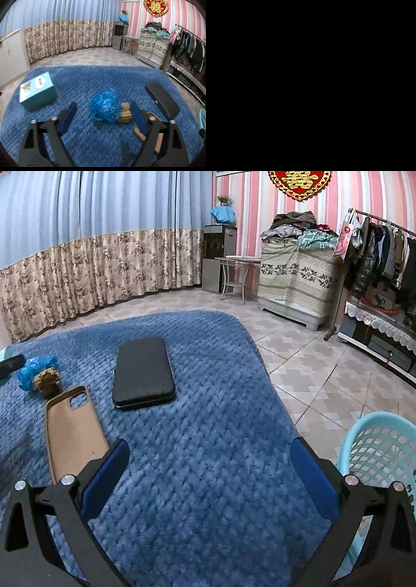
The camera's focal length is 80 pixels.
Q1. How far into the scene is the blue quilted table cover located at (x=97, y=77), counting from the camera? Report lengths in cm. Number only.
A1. 26.4

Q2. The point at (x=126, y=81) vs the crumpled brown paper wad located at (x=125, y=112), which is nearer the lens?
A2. crumpled brown paper wad located at (x=125, y=112)

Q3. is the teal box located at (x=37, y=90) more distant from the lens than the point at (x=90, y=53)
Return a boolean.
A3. False

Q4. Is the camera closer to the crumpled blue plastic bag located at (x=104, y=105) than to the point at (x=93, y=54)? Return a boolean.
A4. True

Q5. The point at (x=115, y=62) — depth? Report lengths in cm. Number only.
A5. 163.8

